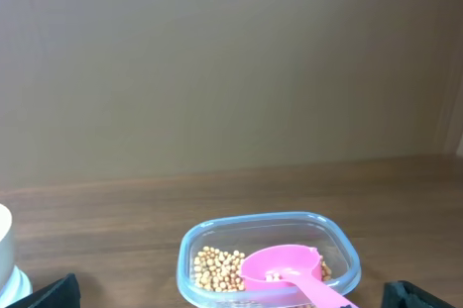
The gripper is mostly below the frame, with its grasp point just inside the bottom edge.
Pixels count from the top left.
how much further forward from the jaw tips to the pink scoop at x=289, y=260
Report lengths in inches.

7.2 in

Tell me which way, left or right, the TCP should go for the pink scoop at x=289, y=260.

right

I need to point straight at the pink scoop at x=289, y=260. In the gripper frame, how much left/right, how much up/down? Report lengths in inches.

2.0 in to the right and 5.3 in down

